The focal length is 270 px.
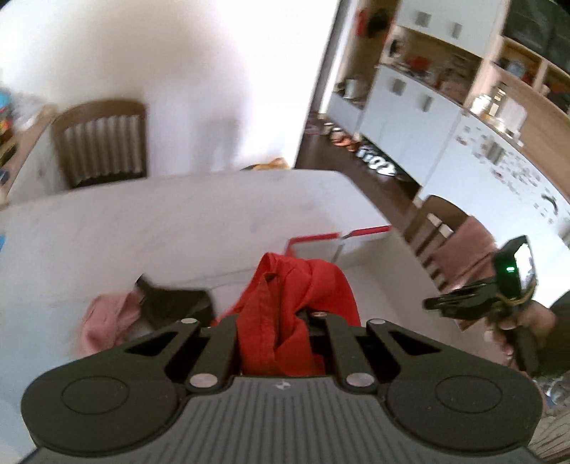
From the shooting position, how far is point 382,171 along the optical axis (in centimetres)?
235.4

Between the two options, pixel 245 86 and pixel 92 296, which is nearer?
pixel 92 296

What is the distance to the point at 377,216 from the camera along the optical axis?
2.123ft

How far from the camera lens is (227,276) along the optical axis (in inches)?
17.53

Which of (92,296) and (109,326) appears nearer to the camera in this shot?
(109,326)

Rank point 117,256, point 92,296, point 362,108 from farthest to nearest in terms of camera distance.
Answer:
point 362,108, point 117,256, point 92,296

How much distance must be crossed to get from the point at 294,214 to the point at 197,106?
85.6cm

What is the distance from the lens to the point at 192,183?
0.590 metres

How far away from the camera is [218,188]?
0.597 m

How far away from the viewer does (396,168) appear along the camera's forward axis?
230.7cm

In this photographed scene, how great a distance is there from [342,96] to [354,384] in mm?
3161

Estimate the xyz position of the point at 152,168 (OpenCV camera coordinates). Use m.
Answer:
(-0.656, -0.353, 1.207)

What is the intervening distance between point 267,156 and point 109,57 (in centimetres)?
101.6

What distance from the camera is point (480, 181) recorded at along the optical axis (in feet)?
4.936

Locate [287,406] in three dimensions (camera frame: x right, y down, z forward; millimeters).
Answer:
(1, 37, 51)

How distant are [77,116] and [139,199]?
2.326 feet

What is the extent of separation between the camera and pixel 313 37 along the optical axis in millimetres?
1006

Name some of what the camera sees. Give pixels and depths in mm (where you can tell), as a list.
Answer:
- box (378, 257): 490 mm
- red cloth (285, 303)
- counter (143, 228): 473 mm
